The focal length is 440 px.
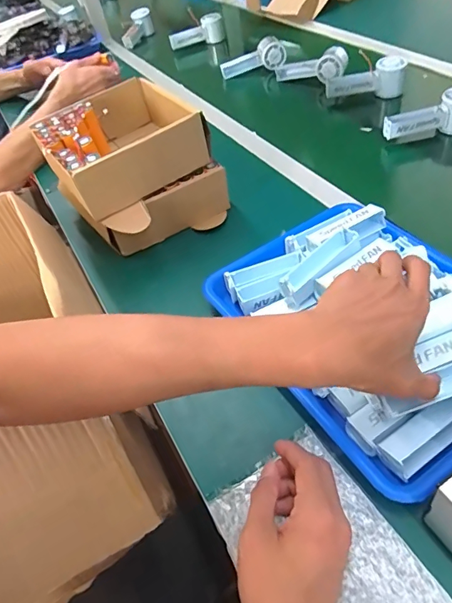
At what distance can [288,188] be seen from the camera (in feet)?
2.321

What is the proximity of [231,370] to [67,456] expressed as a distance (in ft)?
0.607

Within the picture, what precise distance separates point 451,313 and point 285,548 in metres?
0.248

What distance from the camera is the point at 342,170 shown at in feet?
3.192

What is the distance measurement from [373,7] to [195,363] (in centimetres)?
140.6

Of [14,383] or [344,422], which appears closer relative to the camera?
[14,383]

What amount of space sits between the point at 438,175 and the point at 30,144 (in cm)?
75.0

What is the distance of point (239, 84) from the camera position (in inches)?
42.78

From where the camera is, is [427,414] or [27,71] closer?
[427,414]

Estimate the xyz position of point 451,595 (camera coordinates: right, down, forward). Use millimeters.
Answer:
(166, 216, 315)

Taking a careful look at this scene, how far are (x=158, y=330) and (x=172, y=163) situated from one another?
0.346 meters

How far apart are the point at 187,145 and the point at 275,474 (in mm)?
418

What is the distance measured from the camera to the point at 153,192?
602mm

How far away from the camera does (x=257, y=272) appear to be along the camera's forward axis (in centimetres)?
53.9

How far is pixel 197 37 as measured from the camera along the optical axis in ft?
3.907

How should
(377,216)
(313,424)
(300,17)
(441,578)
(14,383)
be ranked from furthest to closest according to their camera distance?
(300,17) → (377,216) → (313,424) → (441,578) → (14,383)

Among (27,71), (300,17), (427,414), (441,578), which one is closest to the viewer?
(441,578)

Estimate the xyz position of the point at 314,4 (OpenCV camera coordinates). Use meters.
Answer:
(0.233, -0.776, 1.147)

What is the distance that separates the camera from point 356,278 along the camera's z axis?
1.144 feet

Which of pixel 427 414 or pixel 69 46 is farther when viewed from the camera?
pixel 69 46

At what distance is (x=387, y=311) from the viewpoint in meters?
0.327

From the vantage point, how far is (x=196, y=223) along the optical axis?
66.5 cm

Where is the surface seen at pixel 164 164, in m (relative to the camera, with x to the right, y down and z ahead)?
(-0.078, -0.177, 0.577)
